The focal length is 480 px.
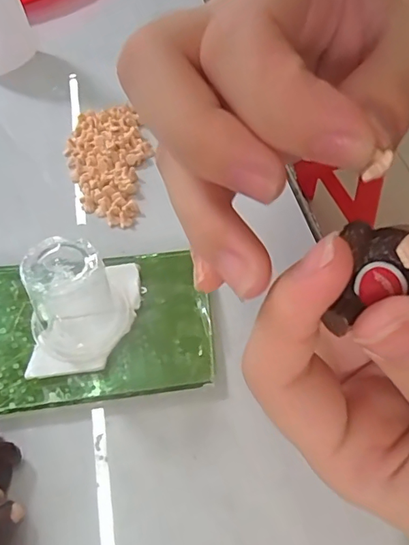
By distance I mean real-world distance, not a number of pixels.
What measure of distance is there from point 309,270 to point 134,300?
113 mm

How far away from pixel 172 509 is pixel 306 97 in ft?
0.44

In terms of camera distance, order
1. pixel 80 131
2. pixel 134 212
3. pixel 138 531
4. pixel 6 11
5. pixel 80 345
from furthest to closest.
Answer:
pixel 6 11 → pixel 80 131 → pixel 134 212 → pixel 80 345 → pixel 138 531

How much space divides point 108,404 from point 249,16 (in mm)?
138

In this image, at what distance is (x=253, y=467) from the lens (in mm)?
167

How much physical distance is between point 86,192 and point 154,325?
0.09 m

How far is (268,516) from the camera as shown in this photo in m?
0.16

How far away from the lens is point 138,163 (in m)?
0.26

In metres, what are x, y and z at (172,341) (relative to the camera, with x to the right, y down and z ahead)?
(-0.013, 0.026, 0.189)

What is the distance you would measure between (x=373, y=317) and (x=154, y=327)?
0.11 m

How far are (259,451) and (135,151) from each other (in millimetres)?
166

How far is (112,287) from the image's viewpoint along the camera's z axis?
0.666 ft

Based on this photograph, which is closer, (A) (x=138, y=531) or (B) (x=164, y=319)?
(A) (x=138, y=531)

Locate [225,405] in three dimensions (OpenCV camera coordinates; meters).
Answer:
(0.007, 0.048, 0.179)

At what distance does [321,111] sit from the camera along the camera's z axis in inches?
3.78

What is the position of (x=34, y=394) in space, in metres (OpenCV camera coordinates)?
(-0.063, 0.045, 0.178)

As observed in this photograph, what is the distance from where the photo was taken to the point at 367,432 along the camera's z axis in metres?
0.13

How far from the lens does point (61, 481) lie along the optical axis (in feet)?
0.55

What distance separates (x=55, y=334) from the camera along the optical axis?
188mm

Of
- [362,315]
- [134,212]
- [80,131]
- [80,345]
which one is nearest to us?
[362,315]

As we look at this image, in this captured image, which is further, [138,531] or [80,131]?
[80,131]

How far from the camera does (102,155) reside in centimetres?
25.5

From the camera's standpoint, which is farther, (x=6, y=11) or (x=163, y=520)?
(x=6, y=11)
